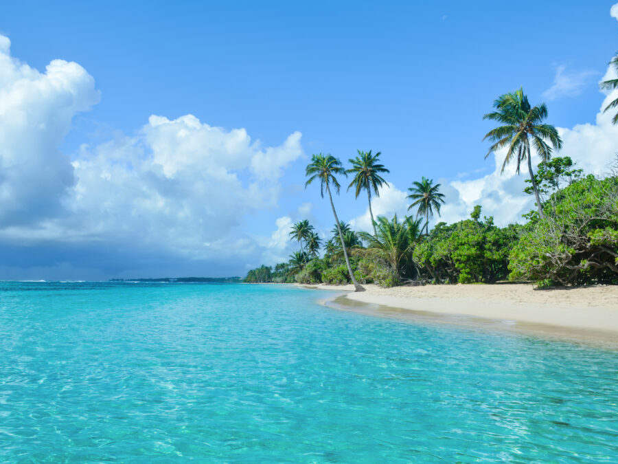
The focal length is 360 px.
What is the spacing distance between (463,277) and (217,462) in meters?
29.4

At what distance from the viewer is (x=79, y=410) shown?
5.74 m

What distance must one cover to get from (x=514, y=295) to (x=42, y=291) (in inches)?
2537

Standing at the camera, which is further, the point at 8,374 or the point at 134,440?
the point at 8,374

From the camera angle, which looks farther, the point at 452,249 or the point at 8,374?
the point at 452,249

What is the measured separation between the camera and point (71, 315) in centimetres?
2032

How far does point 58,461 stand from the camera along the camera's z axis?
4.12 metres

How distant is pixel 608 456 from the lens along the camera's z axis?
4009 mm

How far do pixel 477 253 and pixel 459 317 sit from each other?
14.5 metres

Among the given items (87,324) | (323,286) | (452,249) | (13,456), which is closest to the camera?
(13,456)

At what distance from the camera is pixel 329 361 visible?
8818 millimetres

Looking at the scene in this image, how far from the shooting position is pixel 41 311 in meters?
22.9

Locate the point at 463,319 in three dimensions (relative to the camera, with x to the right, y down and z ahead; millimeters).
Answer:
(6620, 3752, 15425)

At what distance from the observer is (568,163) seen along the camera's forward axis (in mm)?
30234

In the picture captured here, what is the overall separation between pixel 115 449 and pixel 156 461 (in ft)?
2.20

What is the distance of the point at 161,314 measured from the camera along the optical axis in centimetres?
2126

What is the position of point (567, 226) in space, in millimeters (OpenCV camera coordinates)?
(13247, -283, 18474)

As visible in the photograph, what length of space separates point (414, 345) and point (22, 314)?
22.4 metres

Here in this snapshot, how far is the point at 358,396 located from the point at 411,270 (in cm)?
3474

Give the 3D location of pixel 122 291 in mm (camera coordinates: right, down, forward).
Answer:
(-33094, 10489, 64457)

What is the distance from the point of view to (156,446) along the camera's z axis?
4.50m

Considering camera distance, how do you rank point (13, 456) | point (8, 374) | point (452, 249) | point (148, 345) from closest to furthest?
point (13, 456), point (8, 374), point (148, 345), point (452, 249)

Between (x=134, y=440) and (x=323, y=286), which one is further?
(x=323, y=286)
